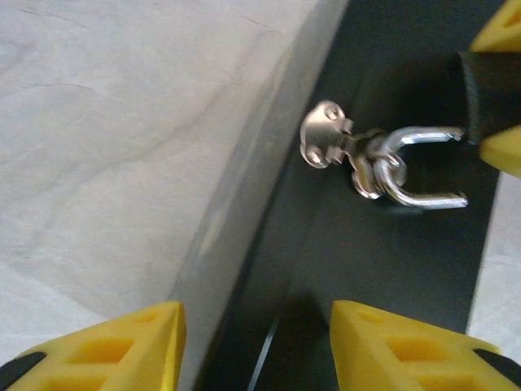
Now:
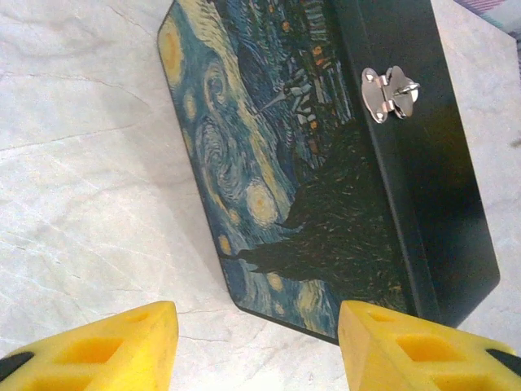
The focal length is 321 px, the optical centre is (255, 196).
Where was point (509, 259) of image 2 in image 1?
out of view
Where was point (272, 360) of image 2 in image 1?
hidden
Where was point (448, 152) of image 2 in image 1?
out of view
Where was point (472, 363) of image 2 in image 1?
on the gripper
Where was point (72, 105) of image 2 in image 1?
[22, 117]
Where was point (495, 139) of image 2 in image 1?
out of view
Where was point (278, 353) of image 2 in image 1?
hidden
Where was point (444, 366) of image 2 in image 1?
on the gripper
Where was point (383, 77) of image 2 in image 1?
out of view
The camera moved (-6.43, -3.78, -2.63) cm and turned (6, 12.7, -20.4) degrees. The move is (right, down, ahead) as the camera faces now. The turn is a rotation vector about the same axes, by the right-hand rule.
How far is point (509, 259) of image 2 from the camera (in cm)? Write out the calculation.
In image 1: out of view, so can't triangulate
Depth ≈ 55.4 cm
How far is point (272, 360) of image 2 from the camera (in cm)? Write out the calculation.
In image 1: hidden, so can't triangulate
Depth ≈ 29.6 cm
